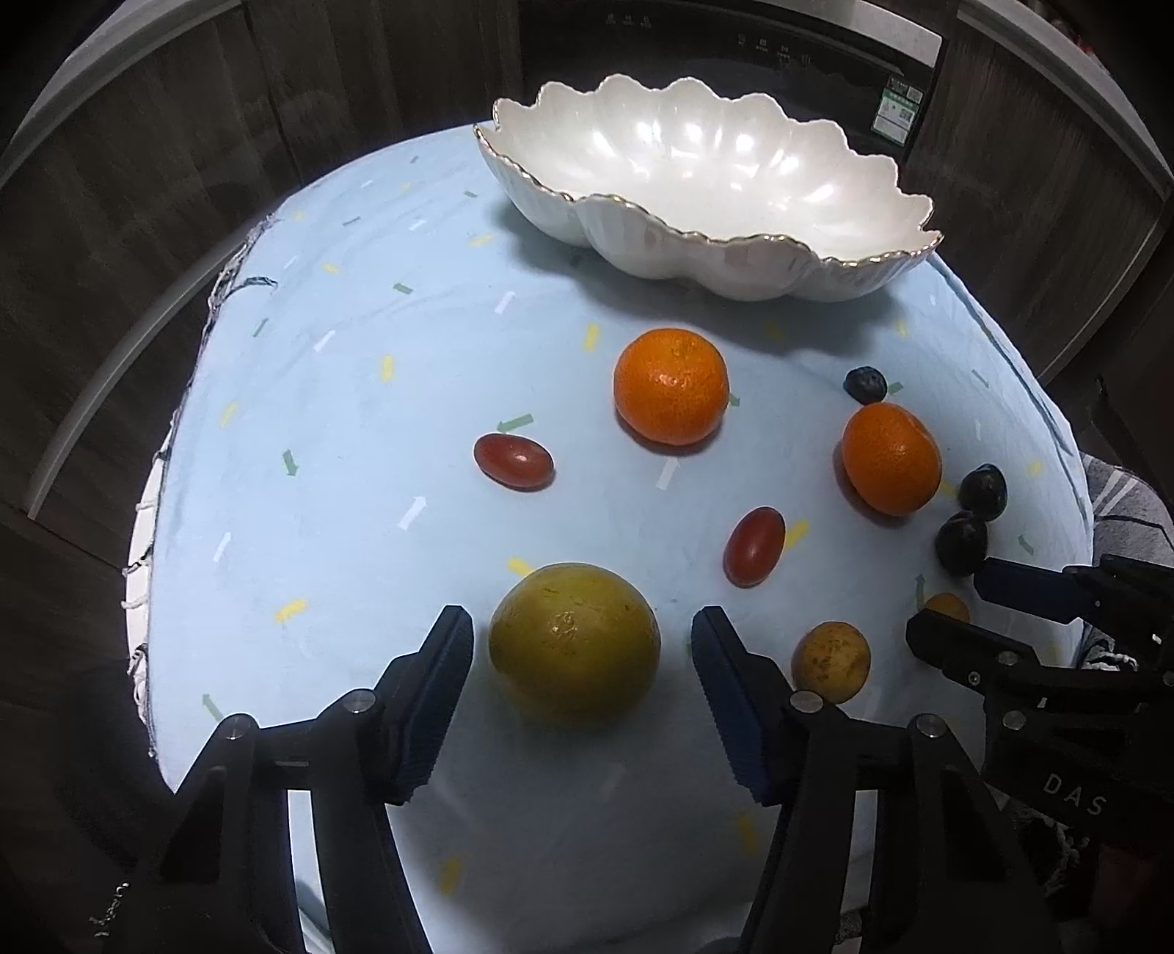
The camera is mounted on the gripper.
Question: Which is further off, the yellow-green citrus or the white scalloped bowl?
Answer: the white scalloped bowl

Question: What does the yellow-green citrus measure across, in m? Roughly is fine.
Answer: 0.04 meters

